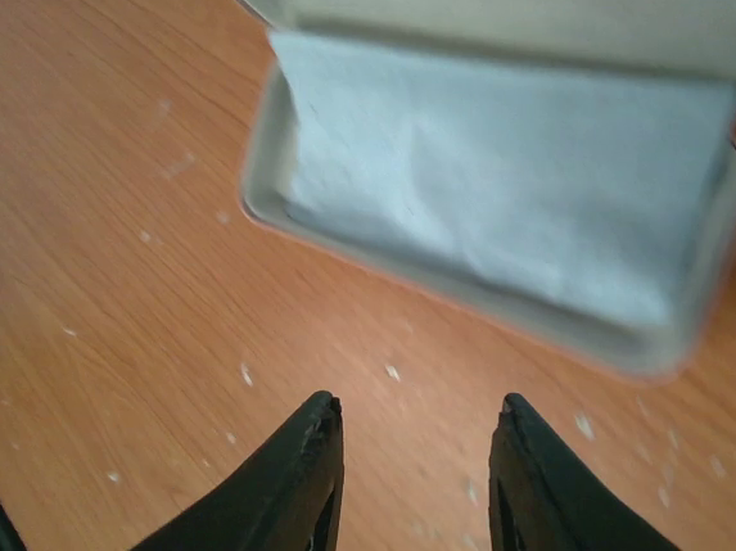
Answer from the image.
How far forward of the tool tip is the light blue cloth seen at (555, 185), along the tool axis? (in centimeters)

Roughly 7.1 centimeters.

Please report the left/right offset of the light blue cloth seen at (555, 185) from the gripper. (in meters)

0.041 meters right.

